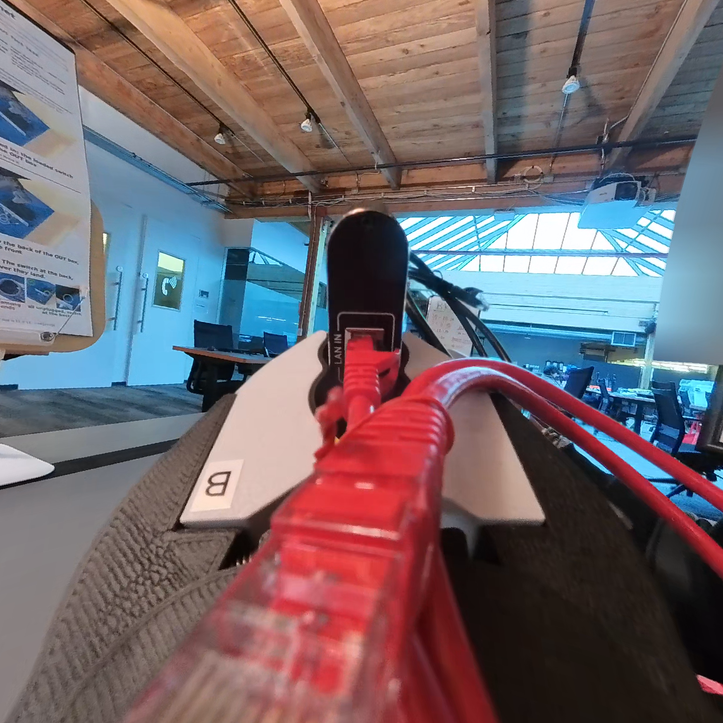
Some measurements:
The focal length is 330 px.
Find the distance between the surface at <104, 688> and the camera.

4.1 cm

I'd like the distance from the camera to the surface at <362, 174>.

475.9 cm

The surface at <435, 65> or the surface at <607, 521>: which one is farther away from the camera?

the surface at <435, 65>

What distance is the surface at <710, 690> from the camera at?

23.3 cm

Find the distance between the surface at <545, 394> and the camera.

9.9 cm

